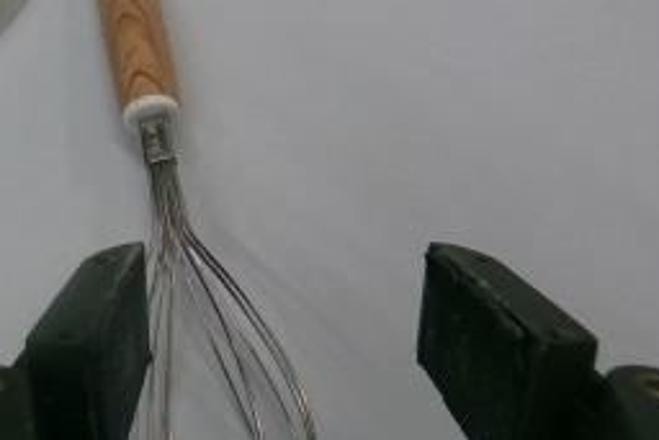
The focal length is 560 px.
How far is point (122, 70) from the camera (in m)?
0.196
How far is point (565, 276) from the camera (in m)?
0.188
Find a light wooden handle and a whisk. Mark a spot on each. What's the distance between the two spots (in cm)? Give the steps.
Light wooden handle: pixel (135, 32), depth ≈ 20.0 cm
Whisk: pixel (196, 294), depth ≈ 18.6 cm
Difference in the image plane ≈ 9.6 cm
Depth difference = 20.0 - 18.6 = 1.4 cm
Total distance = √(difference in the image plane² + depth difference²) = √(9.6² + 1.4²) = 9.7 cm
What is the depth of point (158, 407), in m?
0.173
